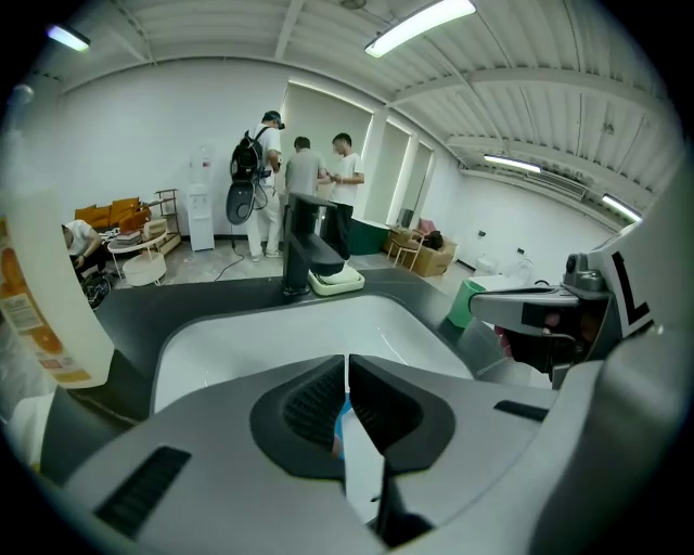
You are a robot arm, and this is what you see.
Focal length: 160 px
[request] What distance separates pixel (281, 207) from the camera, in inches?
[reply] 80.6 in
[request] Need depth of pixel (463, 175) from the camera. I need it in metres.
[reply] 4.405 m
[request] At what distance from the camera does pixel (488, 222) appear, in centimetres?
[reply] 404.3 cm
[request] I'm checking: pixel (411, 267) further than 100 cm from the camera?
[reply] yes
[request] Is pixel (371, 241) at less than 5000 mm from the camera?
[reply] yes
